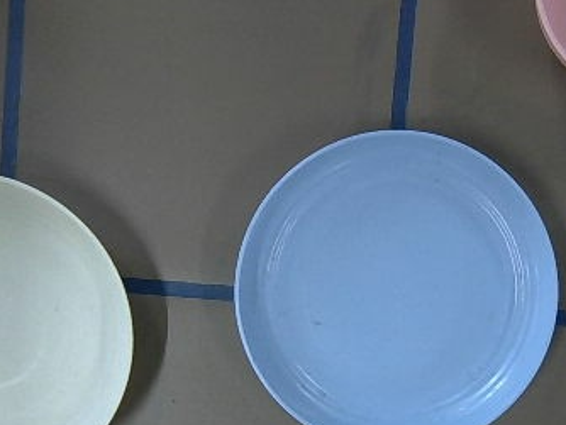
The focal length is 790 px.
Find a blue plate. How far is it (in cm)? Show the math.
Position in the image: (399, 276)
Edge pixels: (236, 291), (558, 291)
Span in pixels = 558 - 236 = 322 px
Real span ≈ 20.2 cm
Distance = focal length × real span / span in pixels = 790 × 20.2 / 322 = 49.6 cm
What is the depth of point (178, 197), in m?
0.51
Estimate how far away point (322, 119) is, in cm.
50.4
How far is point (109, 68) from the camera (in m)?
0.50
